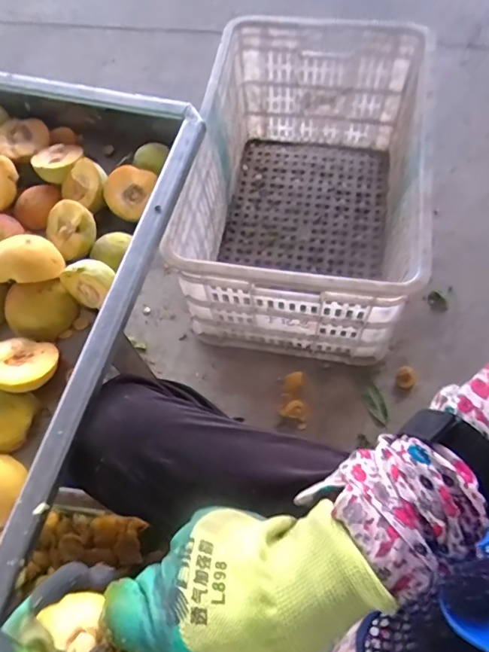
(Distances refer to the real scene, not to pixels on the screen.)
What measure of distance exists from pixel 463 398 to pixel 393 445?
48 millimetres

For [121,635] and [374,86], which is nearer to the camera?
[121,635]

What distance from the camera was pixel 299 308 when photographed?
719 millimetres

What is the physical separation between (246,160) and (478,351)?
0.623 meters

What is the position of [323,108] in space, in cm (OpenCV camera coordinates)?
(16.2, -44.7, 99.8)

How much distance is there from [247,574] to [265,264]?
0.750 meters

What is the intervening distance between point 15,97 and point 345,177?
0.689 metres

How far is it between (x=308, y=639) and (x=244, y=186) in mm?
933

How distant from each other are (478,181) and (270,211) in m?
0.438

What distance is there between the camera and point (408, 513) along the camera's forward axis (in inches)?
9.60

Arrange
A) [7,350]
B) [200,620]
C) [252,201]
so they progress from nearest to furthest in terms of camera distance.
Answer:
[200,620], [7,350], [252,201]

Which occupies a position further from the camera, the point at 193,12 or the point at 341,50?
the point at 193,12

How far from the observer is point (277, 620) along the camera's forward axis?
23.5 cm

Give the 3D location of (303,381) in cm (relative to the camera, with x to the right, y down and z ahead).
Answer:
(10.2, 9.6, 84.3)

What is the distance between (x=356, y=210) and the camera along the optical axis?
994mm

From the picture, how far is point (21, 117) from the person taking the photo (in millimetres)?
573

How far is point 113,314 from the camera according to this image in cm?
41.5

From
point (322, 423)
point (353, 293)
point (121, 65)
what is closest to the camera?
point (353, 293)

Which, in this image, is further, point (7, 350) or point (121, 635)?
point (7, 350)

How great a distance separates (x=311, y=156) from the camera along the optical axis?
1064 mm

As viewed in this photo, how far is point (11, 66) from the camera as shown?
124.2 cm

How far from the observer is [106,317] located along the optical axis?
41.5cm

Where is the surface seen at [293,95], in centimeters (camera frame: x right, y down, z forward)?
(9.7, -45.9, 97.0)
